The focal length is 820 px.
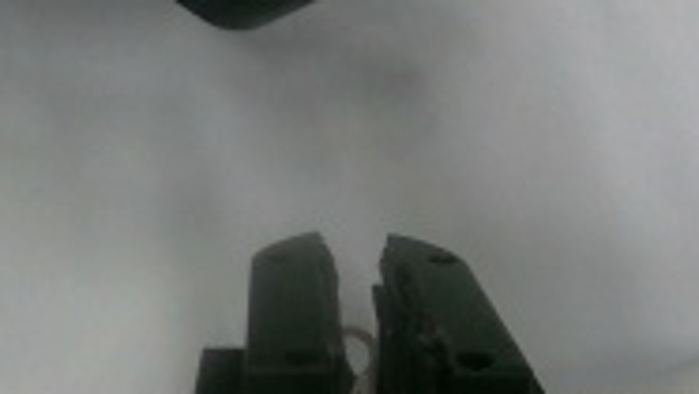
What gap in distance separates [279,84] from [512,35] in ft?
0.14

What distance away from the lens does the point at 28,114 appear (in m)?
0.13

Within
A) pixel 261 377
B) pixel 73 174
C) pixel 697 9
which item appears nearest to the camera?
pixel 261 377

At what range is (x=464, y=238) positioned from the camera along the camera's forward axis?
0.14m

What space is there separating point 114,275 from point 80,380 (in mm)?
17

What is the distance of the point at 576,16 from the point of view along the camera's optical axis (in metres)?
0.15

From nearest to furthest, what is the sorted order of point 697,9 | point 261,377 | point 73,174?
point 261,377 < point 73,174 < point 697,9

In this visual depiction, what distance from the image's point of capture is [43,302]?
0.401ft

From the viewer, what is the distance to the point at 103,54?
0.14 metres

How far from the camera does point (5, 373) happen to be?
11.8 centimetres

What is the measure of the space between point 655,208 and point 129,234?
8.8 cm

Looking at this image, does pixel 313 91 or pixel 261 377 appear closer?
pixel 261 377

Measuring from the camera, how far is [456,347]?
74 millimetres

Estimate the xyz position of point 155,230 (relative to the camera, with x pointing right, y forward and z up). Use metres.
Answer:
(-0.031, 0.129, -0.005)

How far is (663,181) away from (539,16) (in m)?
0.04

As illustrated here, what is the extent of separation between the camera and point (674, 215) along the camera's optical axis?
14.4cm

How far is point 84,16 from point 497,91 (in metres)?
0.07

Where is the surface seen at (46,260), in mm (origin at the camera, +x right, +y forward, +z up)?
(-48, 124, -10)

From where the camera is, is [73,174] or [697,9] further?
[697,9]

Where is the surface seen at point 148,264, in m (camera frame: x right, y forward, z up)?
(-0.032, 0.127, -0.011)

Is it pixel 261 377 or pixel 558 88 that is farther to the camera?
pixel 558 88

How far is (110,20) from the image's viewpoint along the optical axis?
0.14 m

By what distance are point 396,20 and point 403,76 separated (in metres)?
0.01
